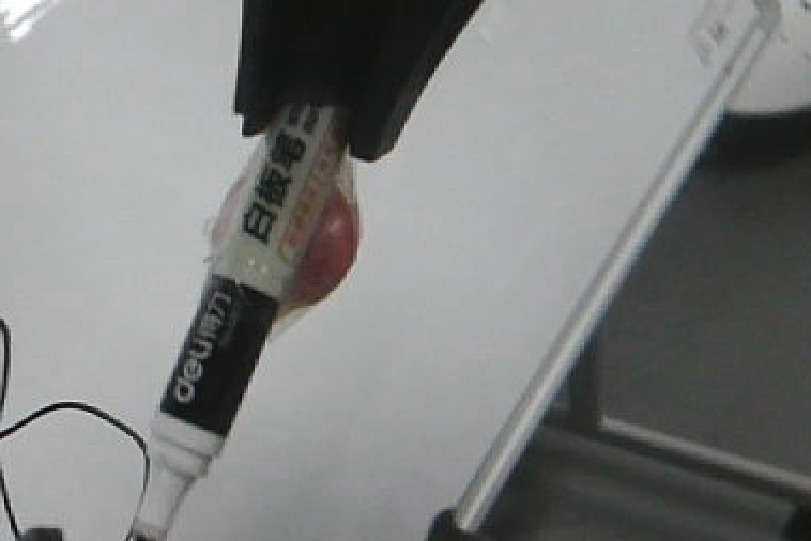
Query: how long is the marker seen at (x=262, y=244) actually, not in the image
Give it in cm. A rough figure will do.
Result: 9 centimeters.
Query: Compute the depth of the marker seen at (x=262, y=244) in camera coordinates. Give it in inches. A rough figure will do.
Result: 8 inches.
